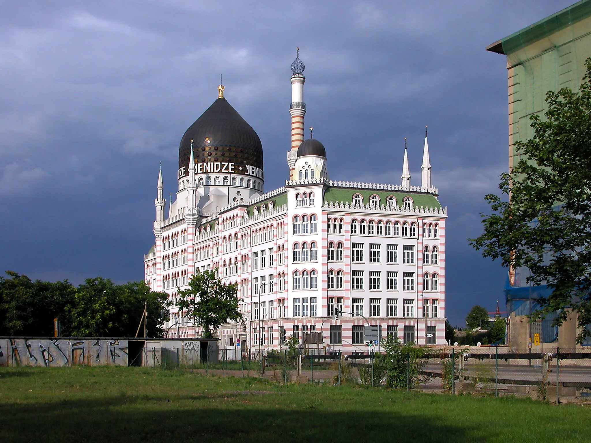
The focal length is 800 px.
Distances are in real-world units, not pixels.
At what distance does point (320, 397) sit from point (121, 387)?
413 inches

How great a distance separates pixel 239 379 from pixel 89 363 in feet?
77.9

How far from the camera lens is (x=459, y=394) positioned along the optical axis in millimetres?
32031

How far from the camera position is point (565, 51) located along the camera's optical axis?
66.9 m

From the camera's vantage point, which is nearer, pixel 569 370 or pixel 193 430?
pixel 193 430

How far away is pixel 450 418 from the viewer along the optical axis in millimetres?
23484

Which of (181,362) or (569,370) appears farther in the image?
(181,362)

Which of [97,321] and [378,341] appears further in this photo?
[97,321]

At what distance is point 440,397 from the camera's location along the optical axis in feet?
99.4

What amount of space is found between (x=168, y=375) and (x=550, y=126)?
1048 inches

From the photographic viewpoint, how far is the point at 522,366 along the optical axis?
186ft

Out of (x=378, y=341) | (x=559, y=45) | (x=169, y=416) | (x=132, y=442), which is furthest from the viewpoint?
(x=559, y=45)

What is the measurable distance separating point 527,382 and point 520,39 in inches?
1752

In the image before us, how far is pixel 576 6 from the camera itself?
213 feet

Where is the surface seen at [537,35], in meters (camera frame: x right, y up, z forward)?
(21.02, 16.19, 69.38)

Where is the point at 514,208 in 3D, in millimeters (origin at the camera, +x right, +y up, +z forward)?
(9384, 568, 34156)

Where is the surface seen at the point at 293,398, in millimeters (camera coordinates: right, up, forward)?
(-93, -6739, 30391)

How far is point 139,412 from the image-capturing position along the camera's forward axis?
2472 centimetres

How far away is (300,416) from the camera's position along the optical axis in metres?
23.8

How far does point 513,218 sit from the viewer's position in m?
33.5

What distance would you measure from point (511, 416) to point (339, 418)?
520 centimetres

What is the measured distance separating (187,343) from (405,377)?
118ft

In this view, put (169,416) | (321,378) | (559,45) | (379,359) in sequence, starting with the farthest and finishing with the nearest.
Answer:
(559,45)
(321,378)
(379,359)
(169,416)
